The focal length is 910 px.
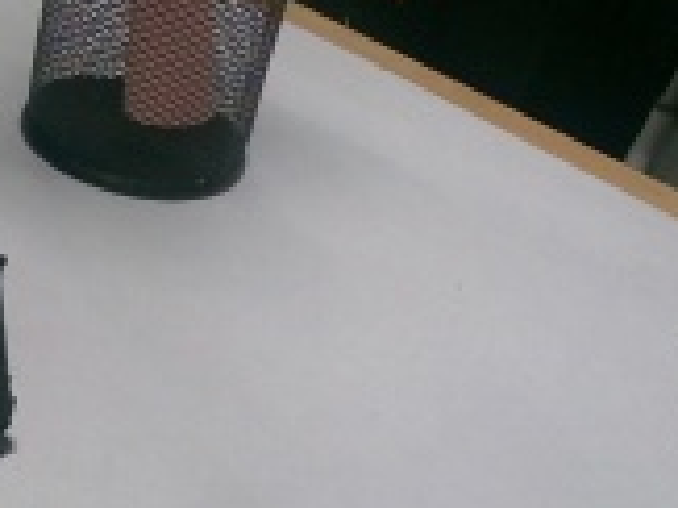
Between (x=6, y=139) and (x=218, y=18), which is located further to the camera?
(x=6, y=139)

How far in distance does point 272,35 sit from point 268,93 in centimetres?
11.4

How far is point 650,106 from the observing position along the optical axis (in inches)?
66.39

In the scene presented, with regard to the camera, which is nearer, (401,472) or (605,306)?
(401,472)

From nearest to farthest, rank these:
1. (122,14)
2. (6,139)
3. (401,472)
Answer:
(401,472) < (122,14) < (6,139)

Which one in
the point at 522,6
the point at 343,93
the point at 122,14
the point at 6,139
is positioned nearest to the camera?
the point at 122,14

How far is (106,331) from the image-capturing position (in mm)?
240

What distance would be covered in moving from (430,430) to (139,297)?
8.9cm

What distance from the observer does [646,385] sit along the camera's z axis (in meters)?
0.30

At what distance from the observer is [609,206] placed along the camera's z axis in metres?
0.42

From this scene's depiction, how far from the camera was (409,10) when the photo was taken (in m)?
1.90

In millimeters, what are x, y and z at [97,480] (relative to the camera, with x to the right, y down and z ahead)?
(-53, 50, 197)

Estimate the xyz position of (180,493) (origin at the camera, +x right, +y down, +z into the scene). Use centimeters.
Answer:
(-3.5, 5.3, 20.1)

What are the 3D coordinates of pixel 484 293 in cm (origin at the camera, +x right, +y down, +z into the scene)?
(5.0, 1.3, 31.8)

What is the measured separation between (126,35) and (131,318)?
89 millimetres

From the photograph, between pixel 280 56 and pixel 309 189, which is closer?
pixel 309 189

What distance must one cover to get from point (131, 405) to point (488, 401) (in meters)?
0.10

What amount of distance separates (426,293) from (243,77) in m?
0.09

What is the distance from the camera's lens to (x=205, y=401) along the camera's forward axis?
0.23 meters

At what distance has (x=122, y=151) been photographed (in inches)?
11.54

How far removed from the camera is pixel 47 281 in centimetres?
24.8

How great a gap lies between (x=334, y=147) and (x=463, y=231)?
68 millimetres

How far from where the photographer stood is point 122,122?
28.8 centimetres
